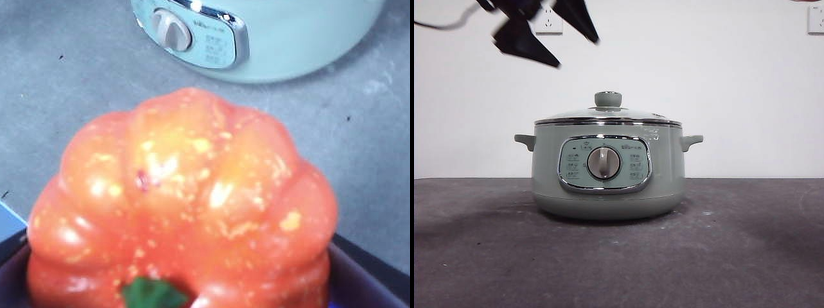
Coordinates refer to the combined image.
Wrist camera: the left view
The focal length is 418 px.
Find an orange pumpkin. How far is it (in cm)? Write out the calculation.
Pixel: (184, 227)
Edges: (28, 231), (333, 231)
Apparent span = 333 - 28 = 305 px
Real span ≈ 7.3 cm
Depth = focal length · real span / apparent span = 418 · 7.3 / 305 = 10.0 cm
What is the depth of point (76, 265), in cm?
9.8
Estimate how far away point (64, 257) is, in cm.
9.7
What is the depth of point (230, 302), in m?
0.10
